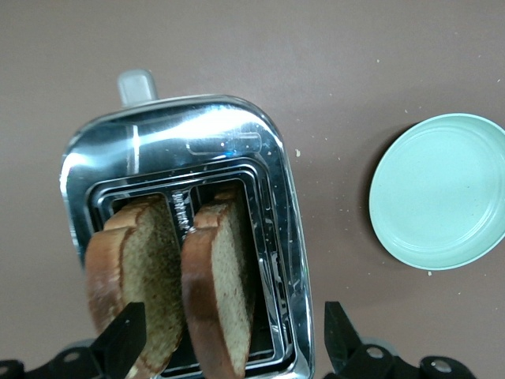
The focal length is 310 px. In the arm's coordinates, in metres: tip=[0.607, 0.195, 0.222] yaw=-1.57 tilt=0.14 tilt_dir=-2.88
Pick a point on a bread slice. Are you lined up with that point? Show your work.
Bread slice: pixel (132, 257)
Spot straight below the gripper: (237, 278)
Gap right in the picture ≈ -0.060 m
Gap up in the picture ≈ 0.022 m
Picture right, in the arm's axes = (cos(yaw), sin(yaw)) = (cos(-1.57), sin(-1.57)) = (0.001, -1.000)
Picture up, in the arm's axes = (-sin(yaw), cos(yaw)) = (1.000, 0.001)
Move = gap right * picture right + gap up * picture up = -0.060 * (0.001, -1.000) + 0.022 * (1.000, 0.001) = (0.022, 0.060) m
New position = tip + move = (0.607, 0.195) + (0.022, 0.060) = (0.629, 0.255) m
Length of the move = sqrt(0.022^2 + 0.060^2) = 0.064 m
Lined up (within 0.02 m)? 0.064 >= 0.02, so no
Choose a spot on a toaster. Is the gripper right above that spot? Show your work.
Toaster: pixel (179, 148)
Spot straight below the gripper: (237, 278)
Gap right in the picture ≈ -0.034 m
Gap up in the picture ≈ 0.082 m
Picture right, in the arm's axes = (cos(yaw), sin(yaw)) = (cos(-1.57), sin(-1.57)) = (0.001, -1.000)
Picture up, in the arm's axes = (-sin(yaw), cos(yaw)) = (1.000, 0.001)
Move = gap right * picture right + gap up * picture up = -0.034 * (0.001, -1.000) + 0.082 * (1.000, 0.001) = (0.082, 0.034) m
New position = tip + move = (0.607, 0.195) + (0.082, 0.034) = (0.689, 0.229) m
Length of the move = sqrt(0.082^2 + 0.034^2) = 0.089 m
Lined up (within 0.02 m)? 0.089 >= 0.02, so no
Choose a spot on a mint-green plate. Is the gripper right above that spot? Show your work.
Mint-green plate: pixel (437, 191)
Spot straight below the gripper: (237, 278)
Gap right in the picture ≈ 0.256 m
Gap up in the picture ≈ 0.006 m
Picture right, in the arm's axes = (cos(yaw), sin(yaw)) = (cos(-1.57), sin(-1.57)) = (0.001, -1.000)
Picture up, in the arm's axes = (-sin(yaw), cos(yaw)) = (1.000, 0.001)
Move = gap right * picture right + gap up * picture up = 0.256 * (0.001, -1.000) + 0.006 * (1.000, 0.001) = (0.006, -0.256) m
New position = tip + move = (0.607, 0.195) + (0.006, -0.256) = (0.613, -0.061) m
Length of the move = sqrt(0.006^2 + (-0.256)^2) = 0.256 m
Lined up (within 0.02 m)? 0.256 >= 0.02, so no
